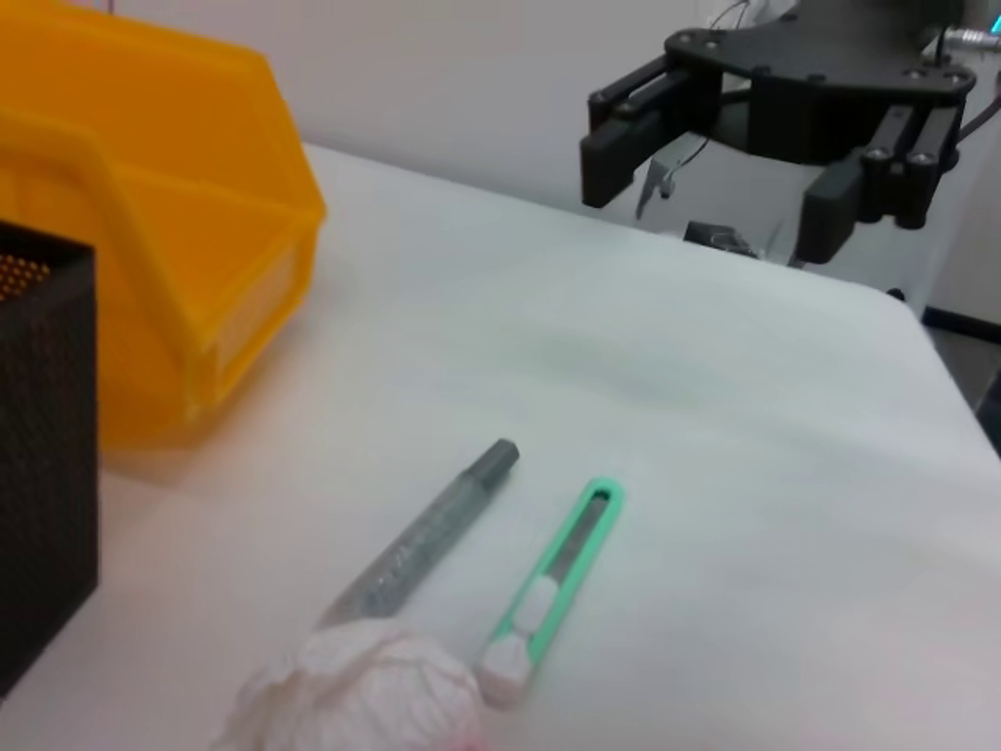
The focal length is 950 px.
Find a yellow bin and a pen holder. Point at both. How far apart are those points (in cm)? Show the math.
Yellow bin: at (150, 149), depth ≈ 40.4 cm
Pen holder: at (57, 296), depth ≈ 22.0 cm
Difference in the image plane ≈ 8.9 cm
Depth difference = 40.4 − 22.0 = 18.4 cm
Straight-line distance = √(difference in the image plane² + depth difference²) = √(8.9² + 18.4²) = 20.4 cm
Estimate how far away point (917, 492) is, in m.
0.434
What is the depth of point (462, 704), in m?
0.225
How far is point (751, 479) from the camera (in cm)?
41.4
